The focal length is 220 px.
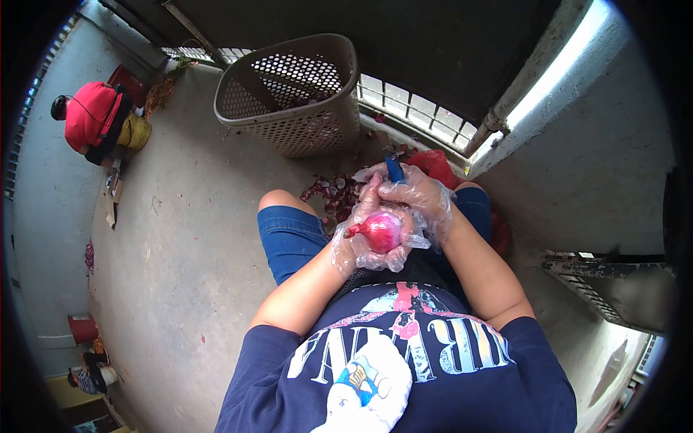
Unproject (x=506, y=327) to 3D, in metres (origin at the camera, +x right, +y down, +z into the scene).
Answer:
(0.217, 0.143, 0.209)

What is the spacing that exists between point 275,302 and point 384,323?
16.3 cm

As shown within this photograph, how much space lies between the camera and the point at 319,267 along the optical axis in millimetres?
316

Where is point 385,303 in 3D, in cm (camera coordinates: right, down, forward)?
(5.6, 11.1, 27.7)

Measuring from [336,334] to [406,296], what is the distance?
11.9 cm

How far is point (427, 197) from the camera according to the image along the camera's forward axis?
0.880ft

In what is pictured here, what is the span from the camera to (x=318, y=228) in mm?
479

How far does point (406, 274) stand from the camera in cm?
34.4

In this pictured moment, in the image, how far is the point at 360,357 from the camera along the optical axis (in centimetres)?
17.5

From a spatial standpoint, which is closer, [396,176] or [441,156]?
[396,176]

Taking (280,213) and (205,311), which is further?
(205,311)

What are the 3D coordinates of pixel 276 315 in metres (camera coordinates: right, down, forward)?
(-0.097, 0.139, 0.292)

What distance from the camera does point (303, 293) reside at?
303mm

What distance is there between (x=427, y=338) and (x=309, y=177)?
77.4 cm

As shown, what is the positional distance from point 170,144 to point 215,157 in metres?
0.48

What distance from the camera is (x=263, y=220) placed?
0.45 metres

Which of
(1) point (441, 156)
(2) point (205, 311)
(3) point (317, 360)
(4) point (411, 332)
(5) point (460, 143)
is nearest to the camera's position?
(3) point (317, 360)

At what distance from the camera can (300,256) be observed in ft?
1.42

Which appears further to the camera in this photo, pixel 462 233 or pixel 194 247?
pixel 194 247

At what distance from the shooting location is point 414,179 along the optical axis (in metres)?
0.28

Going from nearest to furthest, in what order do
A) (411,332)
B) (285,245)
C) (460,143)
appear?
(411,332) < (285,245) < (460,143)

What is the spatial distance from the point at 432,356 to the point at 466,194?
1.278 ft

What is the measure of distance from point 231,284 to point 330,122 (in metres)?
0.83
